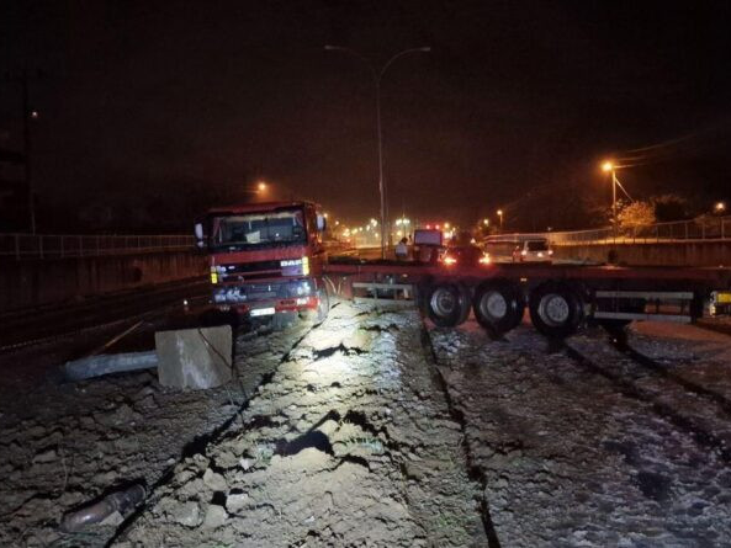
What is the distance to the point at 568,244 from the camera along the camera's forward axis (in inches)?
1903

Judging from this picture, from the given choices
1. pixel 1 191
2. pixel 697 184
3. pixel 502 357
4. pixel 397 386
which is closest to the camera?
pixel 397 386

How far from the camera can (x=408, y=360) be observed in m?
9.87

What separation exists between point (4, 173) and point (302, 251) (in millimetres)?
62613

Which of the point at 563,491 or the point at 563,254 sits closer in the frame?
the point at 563,491

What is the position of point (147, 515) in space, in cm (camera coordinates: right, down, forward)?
(-174, 194, 507)

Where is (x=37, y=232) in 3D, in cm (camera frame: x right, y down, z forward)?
(-2295, -294, 4486)

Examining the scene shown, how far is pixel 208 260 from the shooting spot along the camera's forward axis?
13.2 metres

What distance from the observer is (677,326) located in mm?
12241

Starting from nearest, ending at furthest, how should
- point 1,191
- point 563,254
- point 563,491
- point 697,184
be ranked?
1. point 563,491
2. point 563,254
3. point 1,191
4. point 697,184

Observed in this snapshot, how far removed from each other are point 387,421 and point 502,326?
5.52 m

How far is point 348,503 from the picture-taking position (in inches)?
194

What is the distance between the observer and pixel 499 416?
22.4ft

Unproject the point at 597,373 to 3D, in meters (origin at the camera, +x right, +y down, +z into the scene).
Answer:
(3.24, 1.40, 8.48)

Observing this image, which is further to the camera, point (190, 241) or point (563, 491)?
point (190, 241)

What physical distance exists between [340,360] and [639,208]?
55.1 m

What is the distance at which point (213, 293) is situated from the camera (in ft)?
42.8

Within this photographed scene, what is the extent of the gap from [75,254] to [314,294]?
66.1 feet

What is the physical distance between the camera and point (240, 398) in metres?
8.20

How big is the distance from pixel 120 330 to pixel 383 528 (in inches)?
465

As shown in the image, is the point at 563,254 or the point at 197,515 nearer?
the point at 197,515

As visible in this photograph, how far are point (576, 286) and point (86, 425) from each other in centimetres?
801

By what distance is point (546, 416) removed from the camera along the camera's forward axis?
22.1 ft
